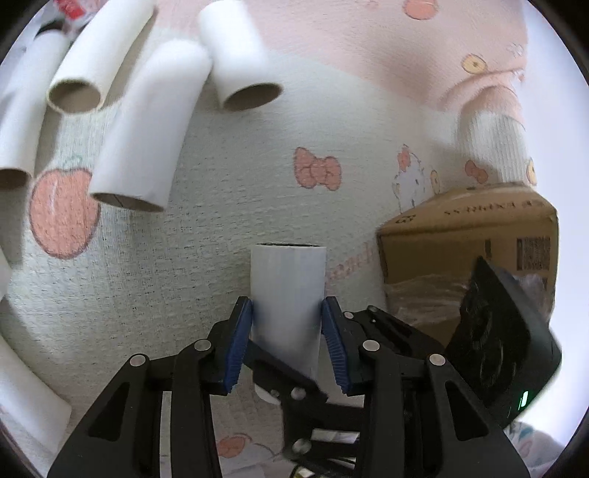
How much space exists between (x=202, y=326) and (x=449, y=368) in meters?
0.147

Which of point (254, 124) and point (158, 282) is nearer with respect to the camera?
point (158, 282)

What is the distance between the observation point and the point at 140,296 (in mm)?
121

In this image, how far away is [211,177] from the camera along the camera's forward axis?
0.147m

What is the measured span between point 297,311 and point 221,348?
51mm

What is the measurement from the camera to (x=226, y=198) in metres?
0.153

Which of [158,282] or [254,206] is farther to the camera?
[254,206]

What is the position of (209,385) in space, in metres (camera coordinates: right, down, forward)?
(-0.027, 0.046, 0.060)

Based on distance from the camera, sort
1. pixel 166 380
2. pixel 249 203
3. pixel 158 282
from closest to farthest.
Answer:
pixel 166 380 → pixel 158 282 → pixel 249 203

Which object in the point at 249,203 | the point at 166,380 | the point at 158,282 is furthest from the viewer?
the point at 249,203

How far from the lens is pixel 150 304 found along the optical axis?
0.125m

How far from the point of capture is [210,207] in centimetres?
14.7

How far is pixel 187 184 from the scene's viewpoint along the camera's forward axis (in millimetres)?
138

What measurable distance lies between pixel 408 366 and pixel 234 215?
0.139 meters

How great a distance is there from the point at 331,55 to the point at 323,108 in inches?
4.10

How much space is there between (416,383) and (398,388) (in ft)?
0.051

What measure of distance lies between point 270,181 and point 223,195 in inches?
1.54

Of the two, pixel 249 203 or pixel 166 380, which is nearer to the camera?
pixel 166 380

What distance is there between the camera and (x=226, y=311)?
5.97 inches

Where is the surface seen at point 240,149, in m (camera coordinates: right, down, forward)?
(-0.040, -0.073, 0.157)

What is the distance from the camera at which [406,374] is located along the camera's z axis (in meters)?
0.061

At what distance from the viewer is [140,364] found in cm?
6.1

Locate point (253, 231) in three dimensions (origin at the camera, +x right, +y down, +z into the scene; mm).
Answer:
(-29, -11, 163)
